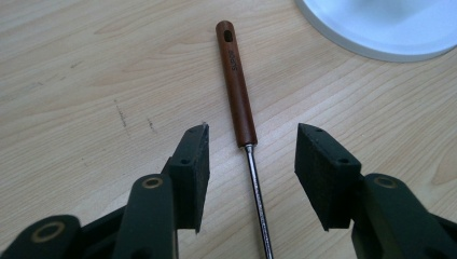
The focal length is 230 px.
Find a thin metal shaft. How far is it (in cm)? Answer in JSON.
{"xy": [249, 147], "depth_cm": 19.0}
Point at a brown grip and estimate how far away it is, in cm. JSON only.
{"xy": [238, 99], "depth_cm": 20.1}
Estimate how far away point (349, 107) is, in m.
0.219
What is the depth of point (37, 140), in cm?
20.4
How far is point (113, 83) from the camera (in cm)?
22.2
